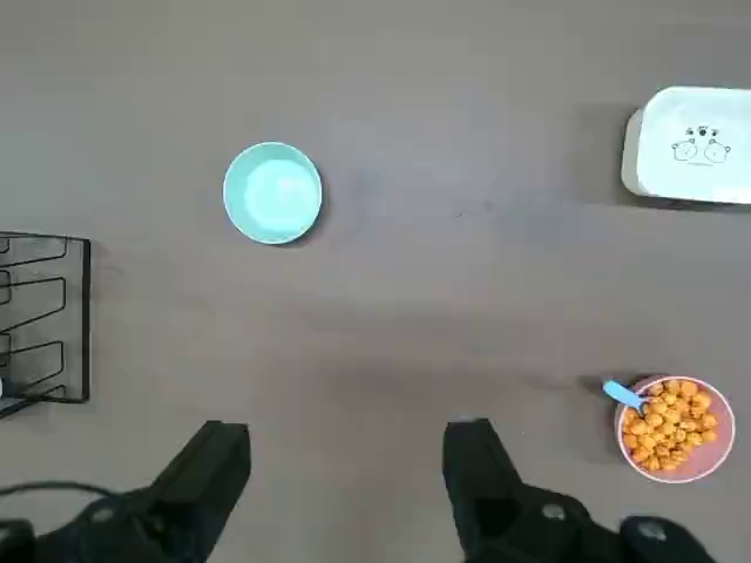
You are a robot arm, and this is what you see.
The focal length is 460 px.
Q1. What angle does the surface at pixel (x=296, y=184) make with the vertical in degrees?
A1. Approx. 87°.

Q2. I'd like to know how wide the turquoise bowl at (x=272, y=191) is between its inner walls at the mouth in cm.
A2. Approx. 11cm.

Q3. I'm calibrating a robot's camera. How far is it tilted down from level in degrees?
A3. Approx. 83°.

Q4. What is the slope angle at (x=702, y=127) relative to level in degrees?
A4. Approx. 2°.

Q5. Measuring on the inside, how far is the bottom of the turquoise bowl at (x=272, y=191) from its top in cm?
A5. Approx. 4cm.

